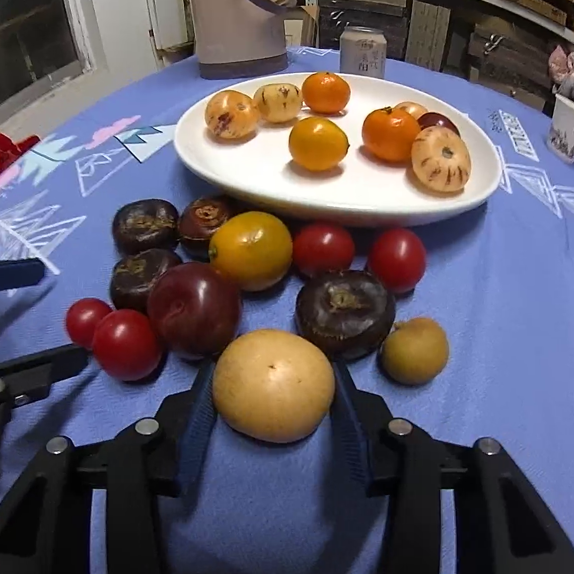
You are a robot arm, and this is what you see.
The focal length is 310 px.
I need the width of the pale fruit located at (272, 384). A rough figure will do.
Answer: Approximately 0.04 meters.
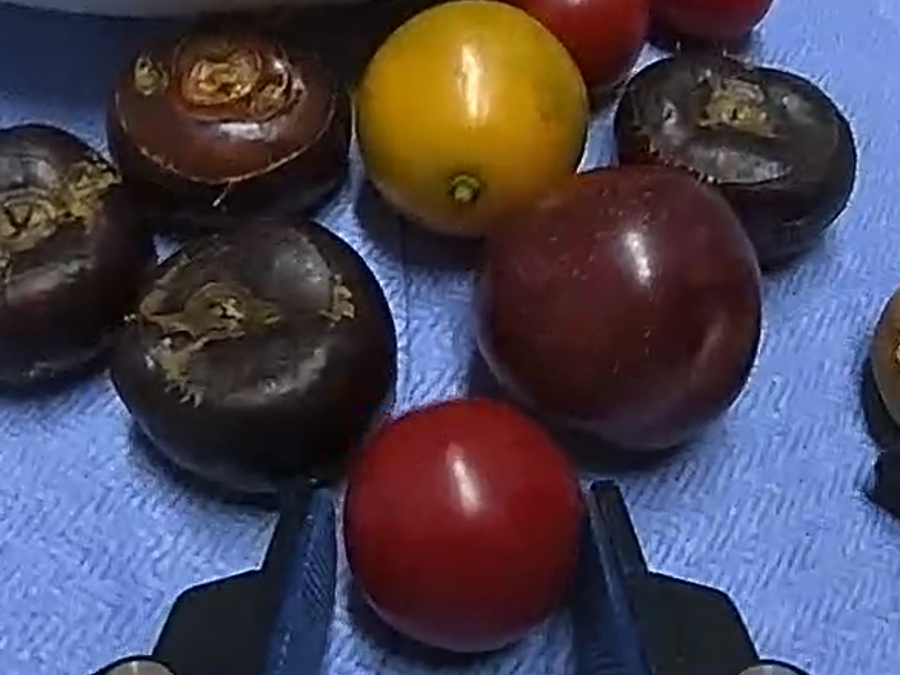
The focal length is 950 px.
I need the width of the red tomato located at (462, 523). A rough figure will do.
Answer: Approximately 0.03 meters.
